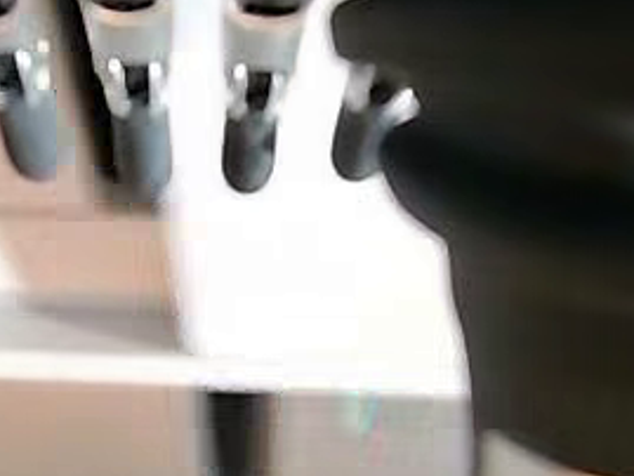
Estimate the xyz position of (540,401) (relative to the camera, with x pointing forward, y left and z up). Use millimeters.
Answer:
(69, -21, -15)

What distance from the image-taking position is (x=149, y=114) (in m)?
0.183

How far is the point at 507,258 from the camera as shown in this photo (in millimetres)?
65

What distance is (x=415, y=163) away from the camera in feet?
0.243

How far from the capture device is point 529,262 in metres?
0.064

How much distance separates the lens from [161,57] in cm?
16.8

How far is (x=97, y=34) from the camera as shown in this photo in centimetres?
15.8

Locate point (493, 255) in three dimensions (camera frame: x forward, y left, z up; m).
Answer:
(0.066, -0.015, -0.002)

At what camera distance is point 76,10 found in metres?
0.275

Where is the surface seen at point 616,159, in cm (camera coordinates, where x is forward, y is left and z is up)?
(5.8, -2.1, 0.5)

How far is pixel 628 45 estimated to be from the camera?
54 mm

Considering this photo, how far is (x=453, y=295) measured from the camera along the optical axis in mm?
75
